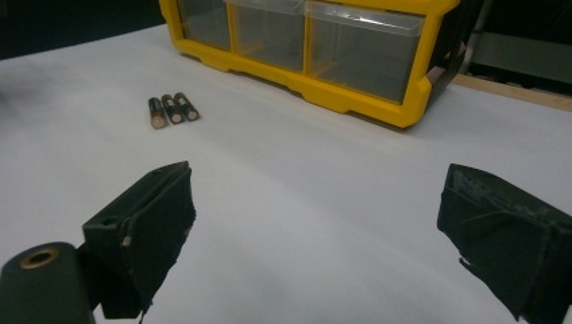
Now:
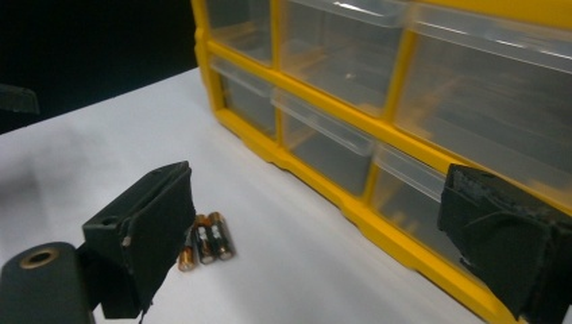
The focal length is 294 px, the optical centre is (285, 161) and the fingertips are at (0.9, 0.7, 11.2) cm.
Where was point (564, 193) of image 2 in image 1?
out of view
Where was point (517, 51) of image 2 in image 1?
out of view
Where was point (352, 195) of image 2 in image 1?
[296, 71]
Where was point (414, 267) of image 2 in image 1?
[347, 109]
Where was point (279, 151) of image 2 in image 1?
[234, 57]
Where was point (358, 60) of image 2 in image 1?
out of view
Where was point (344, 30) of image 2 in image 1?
out of view
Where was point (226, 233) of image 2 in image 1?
[191, 104]
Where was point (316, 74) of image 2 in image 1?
out of view
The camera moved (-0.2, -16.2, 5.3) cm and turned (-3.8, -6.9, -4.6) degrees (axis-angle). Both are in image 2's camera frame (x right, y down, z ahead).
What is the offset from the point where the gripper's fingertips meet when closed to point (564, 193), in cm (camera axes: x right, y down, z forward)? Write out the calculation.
Same point in image 1: out of view, so can't triangulate
Estimated depth ≈ 15.2 cm
Right of the camera ≈ 14.6 cm
Down from the camera ≈ 1.7 cm
From the fingertips = (right, down, depth) - fingertips = (14.6, 1.7, 15.2) - (0.9, 0.7, 11.2) = (13.7, 1.0, 4.0) cm
Would closing now pinch that exact spot? no
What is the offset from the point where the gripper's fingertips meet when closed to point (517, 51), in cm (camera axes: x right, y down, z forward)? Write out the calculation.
Same point in image 1: out of view, so can't triangulate
Estimated depth ≈ 13.8 cm
Right of the camera = (x - centre x) · depth / focal length = (517 - 285) · 13.8 / 294 = 10.9 cm
Down from the camera = (y - centre y) · depth / focal length = (51 - 161) · 13.8 / 294 = -5.2 cm
From the fingertips = (right, down, depth) - fingertips = (10.9, -5.2, 13.8) - (0.9, 0.7, 11.2) = (10.0, -5.9, 2.6) cm
Would closing now pinch that exact spot? no
